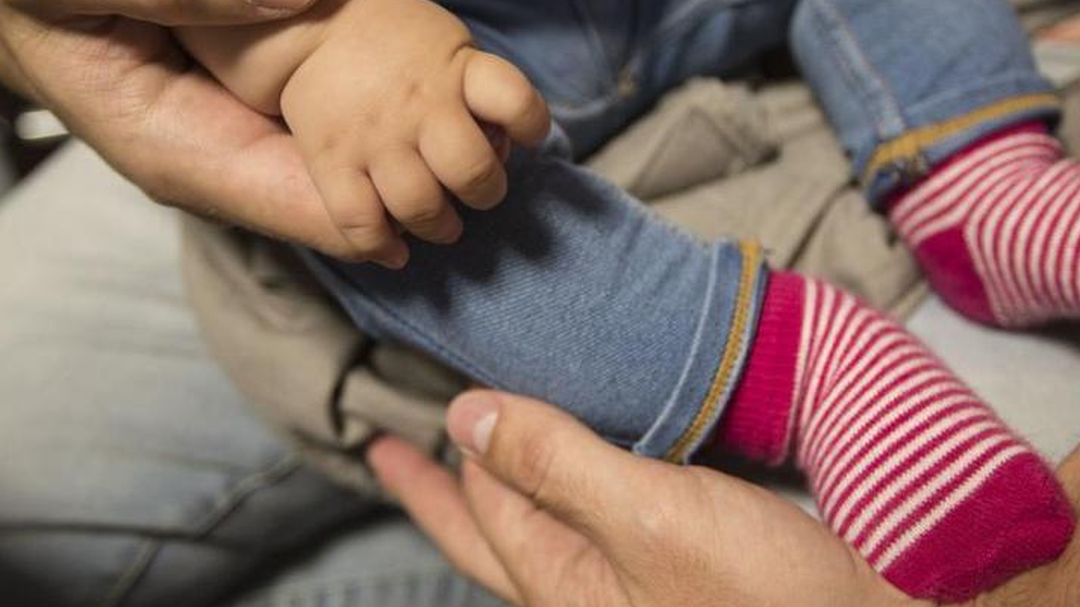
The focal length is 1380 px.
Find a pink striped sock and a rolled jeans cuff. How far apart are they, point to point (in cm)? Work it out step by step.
Pink striped sock: pixel (892, 445), depth ~ 30.0 cm
Rolled jeans cuff: pixel (711, 354), depth ~ 31.7 cm
Offset in the image plane ~ 4.2 cm
Depth offset = 31.7 - 30.0 = 1.7 cm
Distance = sqrt(offset in the image plane**2 + depth offset**2) = sqrt(4.2**2 + 1.7**2) = 4.5 cm
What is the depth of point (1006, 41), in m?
0.36
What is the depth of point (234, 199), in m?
0.29
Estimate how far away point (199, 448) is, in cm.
39.1
